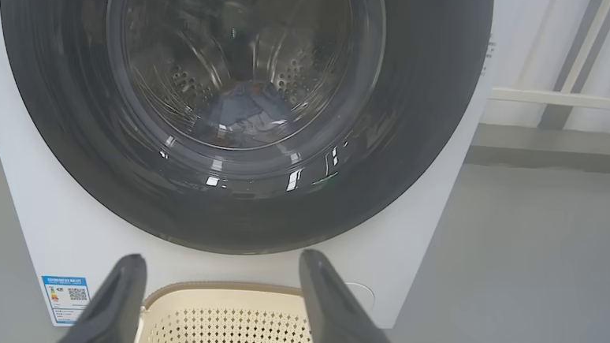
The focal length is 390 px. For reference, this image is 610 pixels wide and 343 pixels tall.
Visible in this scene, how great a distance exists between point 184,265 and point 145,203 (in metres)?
0.135

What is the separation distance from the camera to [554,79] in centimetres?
151.7

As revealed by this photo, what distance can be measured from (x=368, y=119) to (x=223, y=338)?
1.258 ft

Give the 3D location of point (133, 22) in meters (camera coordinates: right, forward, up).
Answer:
(-0.181, 0.392, 0.160)

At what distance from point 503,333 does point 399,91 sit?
53.8 cm

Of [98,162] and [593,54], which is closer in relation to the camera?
[98,162]

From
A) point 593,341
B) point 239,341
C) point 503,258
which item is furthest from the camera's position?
point 503,258

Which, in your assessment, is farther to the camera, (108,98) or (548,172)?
(548,172)

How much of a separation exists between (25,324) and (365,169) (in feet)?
1.923

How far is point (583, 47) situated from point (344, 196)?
1.394 m

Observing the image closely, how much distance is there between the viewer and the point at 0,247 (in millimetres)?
667

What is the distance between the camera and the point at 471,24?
0.395 meters

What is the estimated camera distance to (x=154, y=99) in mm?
432

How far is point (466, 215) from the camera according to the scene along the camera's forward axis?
1102 millimetres

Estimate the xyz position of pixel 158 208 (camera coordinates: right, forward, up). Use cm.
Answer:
(-17.2, 43.3, -4.4)

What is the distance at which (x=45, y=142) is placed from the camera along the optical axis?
37.5 centimetres

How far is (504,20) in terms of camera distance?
1.477 ft

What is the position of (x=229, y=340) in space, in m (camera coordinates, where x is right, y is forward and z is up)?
(-0.113, 0.567, -0.259)

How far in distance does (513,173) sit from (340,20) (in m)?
1.174

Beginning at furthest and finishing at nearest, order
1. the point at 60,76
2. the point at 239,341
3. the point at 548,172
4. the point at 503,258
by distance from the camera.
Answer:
the point at 548,172 > the point at 503,258 > the point at 239,341 > the point at 60,76

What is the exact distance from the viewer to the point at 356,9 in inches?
17.04

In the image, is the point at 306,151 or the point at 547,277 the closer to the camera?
the point at 306,151

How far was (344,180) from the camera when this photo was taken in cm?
46.1
